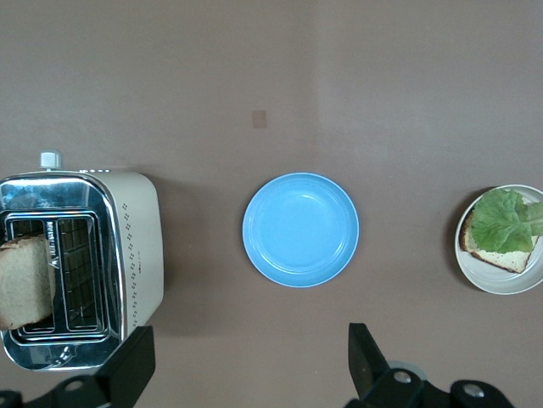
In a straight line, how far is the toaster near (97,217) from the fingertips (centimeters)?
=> 30.5
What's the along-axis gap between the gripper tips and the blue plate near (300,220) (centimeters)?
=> 41.0
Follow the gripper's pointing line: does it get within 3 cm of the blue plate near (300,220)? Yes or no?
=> No
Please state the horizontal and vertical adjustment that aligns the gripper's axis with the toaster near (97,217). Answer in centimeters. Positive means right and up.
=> [-20.0, 3.1]
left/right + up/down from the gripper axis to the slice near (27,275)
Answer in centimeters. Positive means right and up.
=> [-28.1, -3.7]
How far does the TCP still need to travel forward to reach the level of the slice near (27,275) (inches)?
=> 8.5
